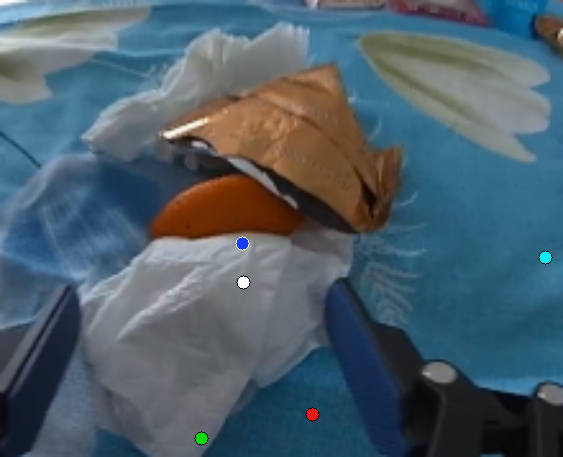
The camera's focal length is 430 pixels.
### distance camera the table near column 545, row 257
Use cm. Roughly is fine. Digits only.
15

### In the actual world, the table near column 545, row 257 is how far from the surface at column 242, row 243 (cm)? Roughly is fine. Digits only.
12

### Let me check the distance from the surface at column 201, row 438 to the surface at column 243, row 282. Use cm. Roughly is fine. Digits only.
4

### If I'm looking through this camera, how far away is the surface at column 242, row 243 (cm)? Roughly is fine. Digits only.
13

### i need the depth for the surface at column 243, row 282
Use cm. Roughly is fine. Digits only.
11

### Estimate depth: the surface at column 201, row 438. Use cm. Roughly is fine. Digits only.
10

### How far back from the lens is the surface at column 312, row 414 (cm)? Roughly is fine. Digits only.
11

